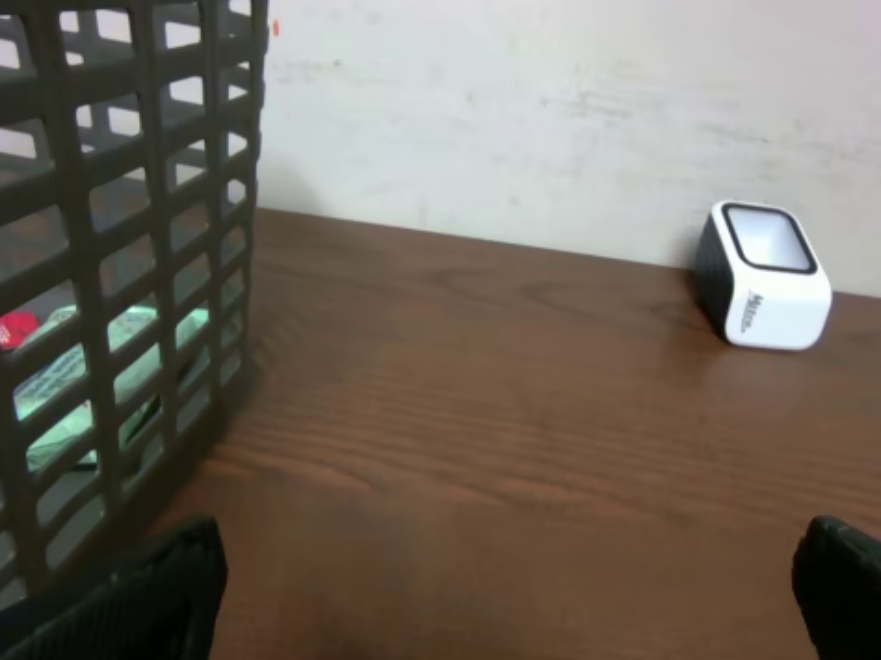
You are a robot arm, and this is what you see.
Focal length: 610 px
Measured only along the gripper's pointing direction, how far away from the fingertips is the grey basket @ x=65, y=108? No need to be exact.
Something like 0.08 metres.

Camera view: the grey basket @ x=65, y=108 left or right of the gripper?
Confirmed: left.

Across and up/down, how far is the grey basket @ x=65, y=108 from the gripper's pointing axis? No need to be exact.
Move the gripper 0.10 metres to the left and 0.06 metres up.

